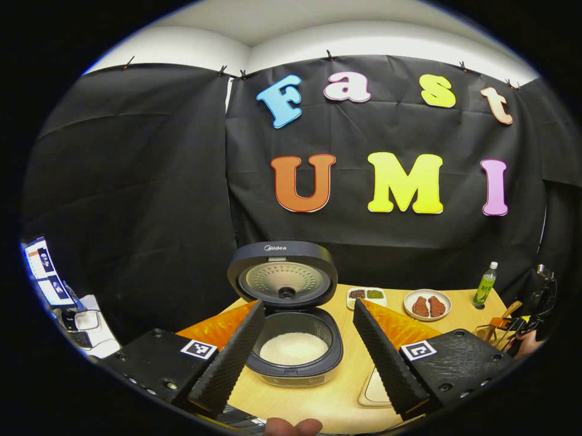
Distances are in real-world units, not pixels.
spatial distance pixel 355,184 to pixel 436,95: 0.67 m
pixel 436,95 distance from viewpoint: 0.51 m
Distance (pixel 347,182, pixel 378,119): 0.37 m
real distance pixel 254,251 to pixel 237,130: 0.90 m
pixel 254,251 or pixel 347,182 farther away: pixel 347,182
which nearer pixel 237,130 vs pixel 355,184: pixel 355,184
